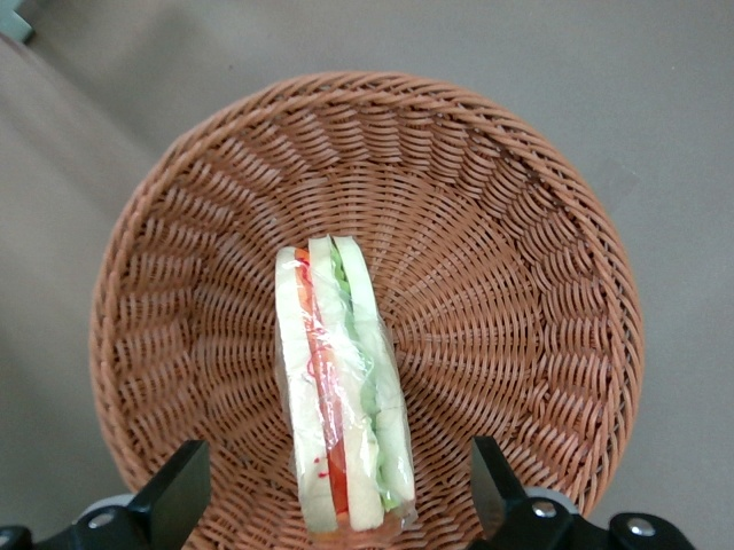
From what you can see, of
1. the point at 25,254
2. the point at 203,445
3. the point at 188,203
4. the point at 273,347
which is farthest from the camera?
the point at 25,254

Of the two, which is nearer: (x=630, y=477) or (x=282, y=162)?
(x=282, y=162)

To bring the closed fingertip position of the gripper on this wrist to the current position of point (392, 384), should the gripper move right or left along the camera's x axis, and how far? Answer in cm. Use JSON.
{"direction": "right", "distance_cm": 2.2}

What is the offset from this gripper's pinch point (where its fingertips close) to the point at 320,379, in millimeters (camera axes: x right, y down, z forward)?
(-11, -8, 40)

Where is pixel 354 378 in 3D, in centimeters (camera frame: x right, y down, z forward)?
(-0.7, 4.4, 20.1)

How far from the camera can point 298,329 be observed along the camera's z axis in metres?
0.22

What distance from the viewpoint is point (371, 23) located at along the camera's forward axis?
0.28 m

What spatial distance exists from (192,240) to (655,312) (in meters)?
0.29

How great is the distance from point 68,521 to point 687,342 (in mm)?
432

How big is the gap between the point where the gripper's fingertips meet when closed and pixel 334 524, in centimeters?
4.0

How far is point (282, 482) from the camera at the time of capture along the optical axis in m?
0.28

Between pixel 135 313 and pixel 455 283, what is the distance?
18.9 cm

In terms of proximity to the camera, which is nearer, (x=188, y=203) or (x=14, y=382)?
(x=188, y=203)

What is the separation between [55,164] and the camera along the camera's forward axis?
0.30m

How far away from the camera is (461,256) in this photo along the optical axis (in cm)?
27.1

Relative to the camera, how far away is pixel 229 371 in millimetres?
284

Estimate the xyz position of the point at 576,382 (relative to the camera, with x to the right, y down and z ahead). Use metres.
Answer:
(0.115, 0.056, 0.248)

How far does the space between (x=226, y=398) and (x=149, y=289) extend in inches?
3.29

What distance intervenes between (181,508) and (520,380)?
206 mm

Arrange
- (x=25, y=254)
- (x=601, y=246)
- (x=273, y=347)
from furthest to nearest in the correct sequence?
(x=25, y=254) → (x=273, y=347) → (x=601, y=246)

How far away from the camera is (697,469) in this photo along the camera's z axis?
28.4 centimetres

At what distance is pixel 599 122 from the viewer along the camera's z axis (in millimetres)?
277

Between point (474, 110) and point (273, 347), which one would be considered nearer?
point (474, 110)

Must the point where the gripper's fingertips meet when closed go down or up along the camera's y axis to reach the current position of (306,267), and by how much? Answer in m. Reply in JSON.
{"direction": "up", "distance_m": 0.060}

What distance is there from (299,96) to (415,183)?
0.09m

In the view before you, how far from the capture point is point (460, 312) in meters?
0.27

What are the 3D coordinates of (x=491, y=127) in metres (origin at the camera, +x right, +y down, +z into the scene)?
(0.061, -0.077, 0.222)
